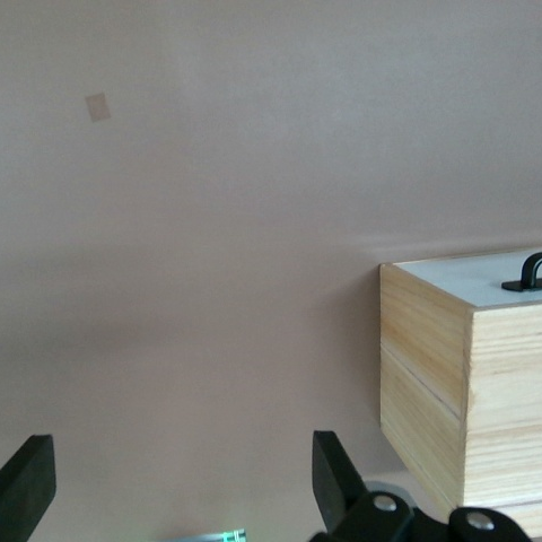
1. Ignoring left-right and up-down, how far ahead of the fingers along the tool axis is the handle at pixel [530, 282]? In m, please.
0.271 metres
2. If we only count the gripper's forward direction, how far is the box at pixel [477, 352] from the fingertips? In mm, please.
233 millimetres
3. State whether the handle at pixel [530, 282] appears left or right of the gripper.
Right
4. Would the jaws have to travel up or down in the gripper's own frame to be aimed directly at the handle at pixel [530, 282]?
Up
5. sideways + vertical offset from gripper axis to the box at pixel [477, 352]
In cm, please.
Right by 25.2 centimetres / down by 2.9 centimetres
